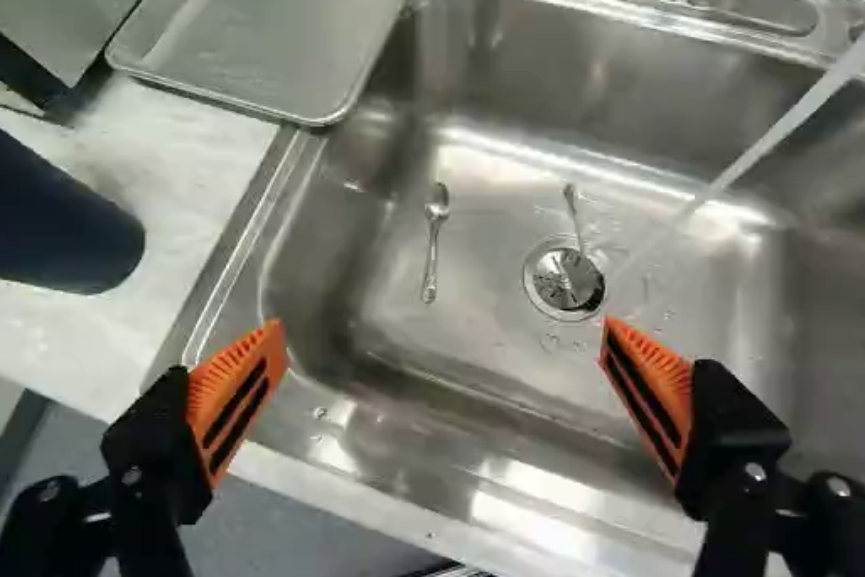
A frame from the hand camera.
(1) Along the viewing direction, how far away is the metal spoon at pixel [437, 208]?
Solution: 54.2 centimeters
